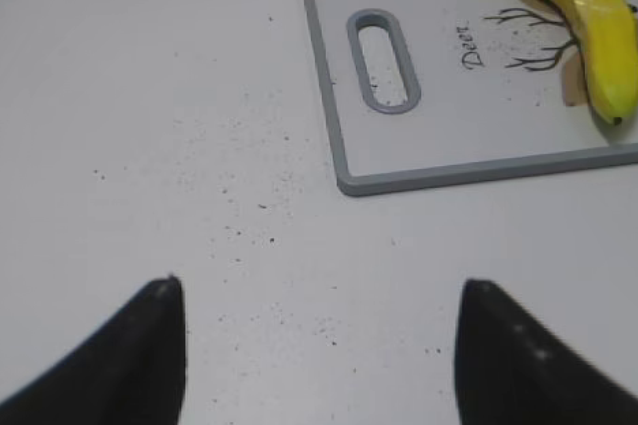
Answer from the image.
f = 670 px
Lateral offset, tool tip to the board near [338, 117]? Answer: Right by 0.017 m.
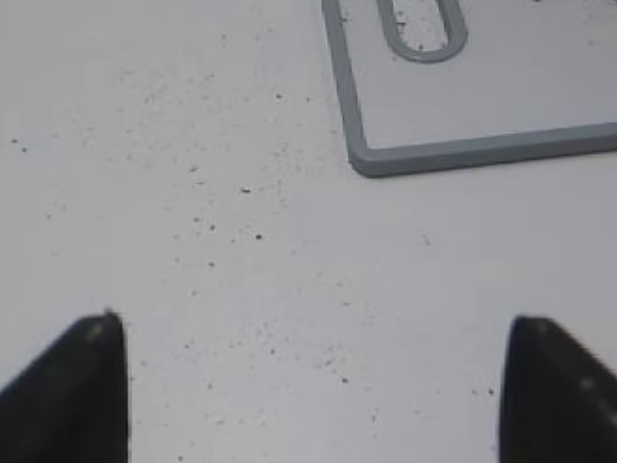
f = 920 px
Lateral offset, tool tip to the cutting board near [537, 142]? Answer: Right by 0.103 m.
